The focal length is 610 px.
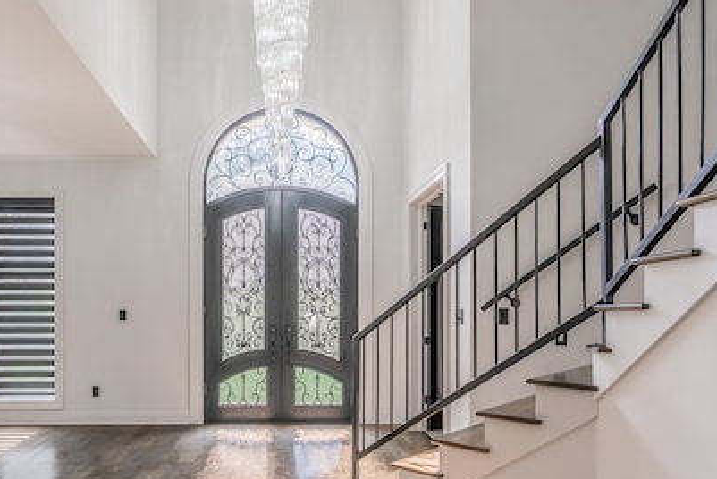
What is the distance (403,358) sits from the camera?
5950 millimetres

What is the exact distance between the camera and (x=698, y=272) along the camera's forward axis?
2131 millimetres

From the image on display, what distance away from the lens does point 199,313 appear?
6.04m

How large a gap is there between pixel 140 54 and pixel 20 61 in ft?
5.88

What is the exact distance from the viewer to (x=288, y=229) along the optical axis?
250 inches

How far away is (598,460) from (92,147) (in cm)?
511

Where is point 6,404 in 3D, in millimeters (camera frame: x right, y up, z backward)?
(-3583, -1676, -5770)

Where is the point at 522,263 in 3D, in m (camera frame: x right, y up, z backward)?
(1.05, -0.17, -4.03)

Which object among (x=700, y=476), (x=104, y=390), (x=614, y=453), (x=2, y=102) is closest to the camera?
(x=700, y=476)

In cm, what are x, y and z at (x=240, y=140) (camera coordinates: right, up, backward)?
(-126, 103, -644)

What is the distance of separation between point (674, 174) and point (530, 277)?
3.38ft

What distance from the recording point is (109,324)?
19.5ft

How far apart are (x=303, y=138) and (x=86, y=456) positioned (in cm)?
375

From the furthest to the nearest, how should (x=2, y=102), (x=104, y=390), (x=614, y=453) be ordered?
(x=104, y=390) > (x=2, y=102) > (x=614, y=453)

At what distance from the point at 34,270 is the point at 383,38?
4.32m

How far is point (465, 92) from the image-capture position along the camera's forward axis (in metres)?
4.35

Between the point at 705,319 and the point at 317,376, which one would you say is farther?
the point at 317,376

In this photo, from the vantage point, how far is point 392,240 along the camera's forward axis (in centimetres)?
630

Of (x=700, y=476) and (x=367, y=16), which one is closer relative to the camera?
(x=700, y=476)

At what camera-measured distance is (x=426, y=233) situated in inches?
231

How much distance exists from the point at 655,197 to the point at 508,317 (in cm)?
113

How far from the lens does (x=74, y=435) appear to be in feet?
17.6

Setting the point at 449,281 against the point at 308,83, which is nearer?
the point at 449,281
